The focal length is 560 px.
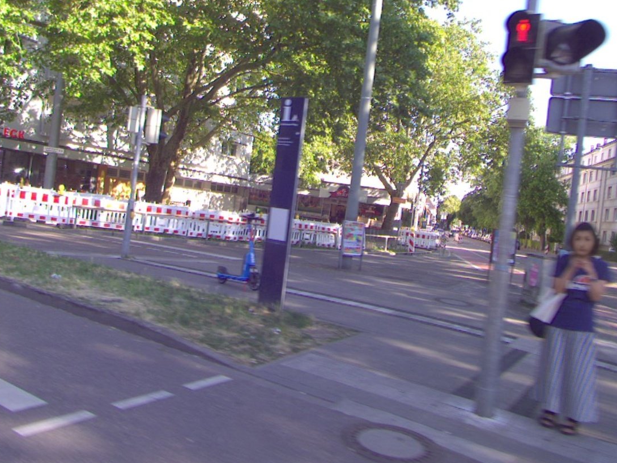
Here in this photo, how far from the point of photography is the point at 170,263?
41.7 ft

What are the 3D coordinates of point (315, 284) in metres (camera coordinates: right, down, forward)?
(0.13, 1.03, 11.30)

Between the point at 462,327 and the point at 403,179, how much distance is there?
30.3m

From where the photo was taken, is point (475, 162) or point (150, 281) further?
point (475, 162)

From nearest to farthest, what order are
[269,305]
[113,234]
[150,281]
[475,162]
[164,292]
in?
1. [269,305]
2. [164,292]
3. [150,281]
4. [113,234]
5. [475,162]

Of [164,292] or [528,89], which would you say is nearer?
[528,89]

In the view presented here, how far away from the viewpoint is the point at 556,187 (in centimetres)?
7514

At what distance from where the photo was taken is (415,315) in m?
9.04

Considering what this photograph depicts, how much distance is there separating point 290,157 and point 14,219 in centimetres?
1316

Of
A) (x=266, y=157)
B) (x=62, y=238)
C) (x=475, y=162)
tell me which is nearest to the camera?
(x=62, y=238)

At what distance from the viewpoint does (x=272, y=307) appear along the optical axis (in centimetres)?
752

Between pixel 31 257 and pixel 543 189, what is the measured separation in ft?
249

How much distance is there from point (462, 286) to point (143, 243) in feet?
33.6

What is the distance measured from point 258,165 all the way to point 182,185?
29.9m

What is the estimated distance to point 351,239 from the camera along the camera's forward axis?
14.8m

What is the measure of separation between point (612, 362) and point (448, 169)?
43991 mm

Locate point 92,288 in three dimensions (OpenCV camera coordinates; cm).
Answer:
(-302, 77, 777)

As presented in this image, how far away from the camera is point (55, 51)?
19.7 metres

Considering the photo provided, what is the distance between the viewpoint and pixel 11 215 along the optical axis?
1873cm

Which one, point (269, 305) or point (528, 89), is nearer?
point (528, 89)

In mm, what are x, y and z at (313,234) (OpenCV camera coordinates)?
(204, 115, 25554)

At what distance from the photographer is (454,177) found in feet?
179

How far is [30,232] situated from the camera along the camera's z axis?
1689cm
